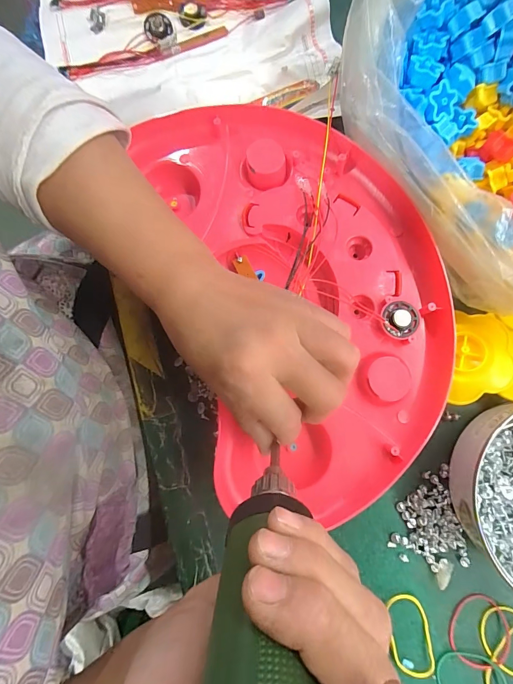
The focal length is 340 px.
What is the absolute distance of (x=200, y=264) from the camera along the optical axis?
219 millimetres

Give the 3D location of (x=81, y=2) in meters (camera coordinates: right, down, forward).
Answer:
(-0.178, -0.354, 0.365)

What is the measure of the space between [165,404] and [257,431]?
4.43 inches

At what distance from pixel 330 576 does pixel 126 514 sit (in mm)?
204

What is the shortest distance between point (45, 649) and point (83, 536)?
58 mm

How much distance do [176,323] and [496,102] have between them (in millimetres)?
293

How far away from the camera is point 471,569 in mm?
260

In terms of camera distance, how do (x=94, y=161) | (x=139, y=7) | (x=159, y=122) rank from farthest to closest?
(x=139, y=7) > (x=159, y=122) > (x=94, y=161)

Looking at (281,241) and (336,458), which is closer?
(336,458)

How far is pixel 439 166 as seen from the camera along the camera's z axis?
234 mm

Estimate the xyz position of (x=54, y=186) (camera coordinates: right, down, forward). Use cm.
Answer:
(-11.3, -8.9, 20.7)

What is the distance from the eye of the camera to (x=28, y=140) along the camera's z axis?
19.8cm

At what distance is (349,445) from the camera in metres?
0.253

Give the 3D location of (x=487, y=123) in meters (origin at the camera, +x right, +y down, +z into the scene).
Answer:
(0.182, -0.171, 0.241)

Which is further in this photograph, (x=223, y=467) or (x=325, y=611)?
(x=223, y=467)

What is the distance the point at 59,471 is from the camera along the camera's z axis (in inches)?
7.42

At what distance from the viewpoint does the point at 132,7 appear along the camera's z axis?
36.1 cm

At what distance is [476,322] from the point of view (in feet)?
0.877

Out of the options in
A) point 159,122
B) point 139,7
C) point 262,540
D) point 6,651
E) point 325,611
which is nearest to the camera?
point 325,611

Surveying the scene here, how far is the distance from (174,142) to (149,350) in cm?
18.5

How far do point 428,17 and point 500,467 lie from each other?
0.344 meters

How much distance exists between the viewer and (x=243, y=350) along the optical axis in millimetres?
180

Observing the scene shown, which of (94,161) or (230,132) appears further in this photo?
(230,132)
